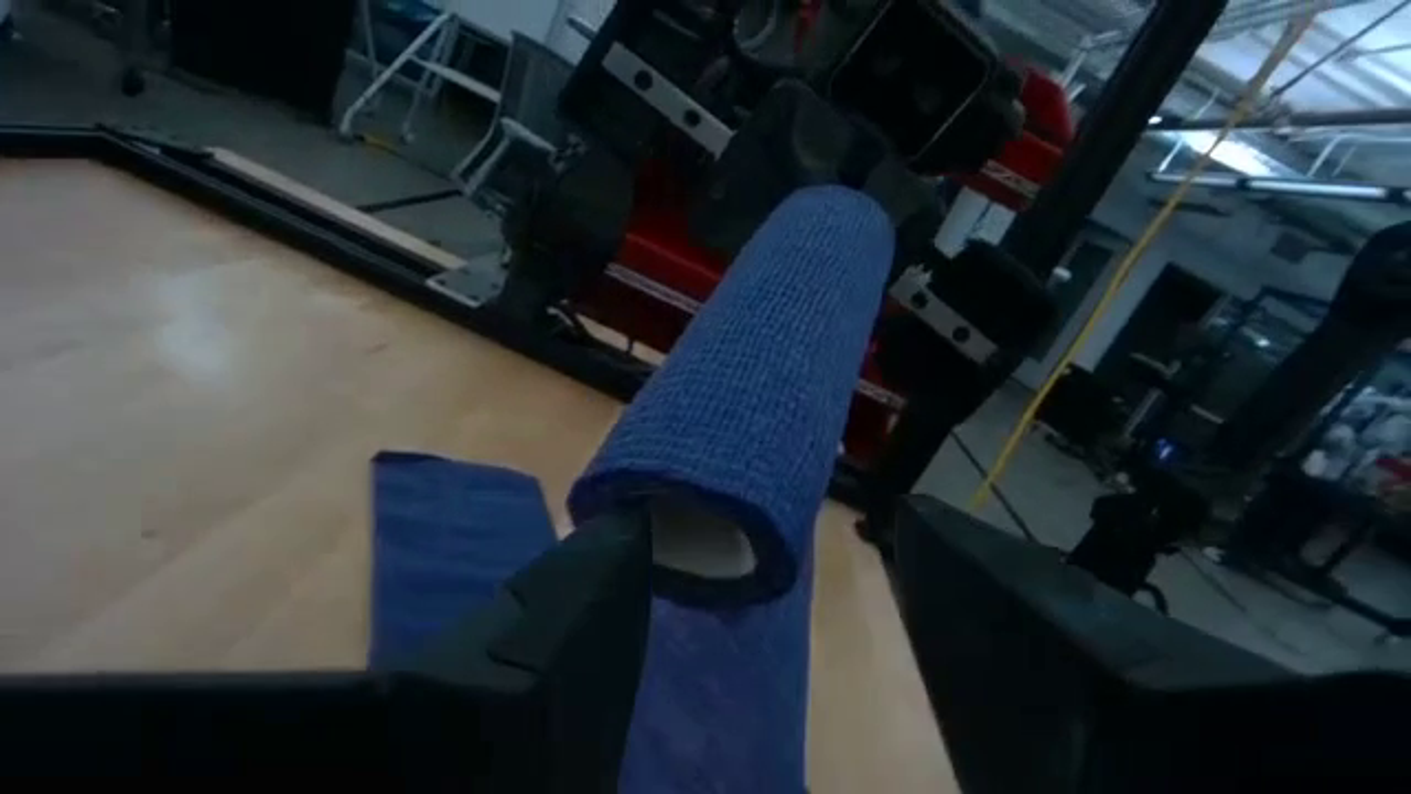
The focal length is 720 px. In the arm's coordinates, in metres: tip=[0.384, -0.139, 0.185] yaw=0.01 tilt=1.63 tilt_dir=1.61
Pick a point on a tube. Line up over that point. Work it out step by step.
Tube: pixel (761, 378)
Spot straight below the gripper: (776, 528)
Error right in the picture ≈ -0.010 m
Error up in the picture ≈ 0.023 m
Picture right, in the arm's axes = (cos(yaw), sin(yaw)) = (cos(0.01), sin(0.01)) = (1.000, 0.010)
Picture up, in the arm's axes = (-sin(yaw), cos(yaw)) = (-0.010, 1.000)
Move = error right * picture right + error up * picture up = -0.010 * (1.000, 0.010) + 0.023 * (-0.010, 1.000) = (-0.010, 0.023) m
New position = tip + move = (0.384, -0.139) + (-0.010, 0.023) = (0.374, -0.116) m
Distance to move = sqrt((-0.010)^2 + 0.023^2) = 0.025 m
Lined up before moving (within 0.02 m)? 0.025 >= 0.02, so no
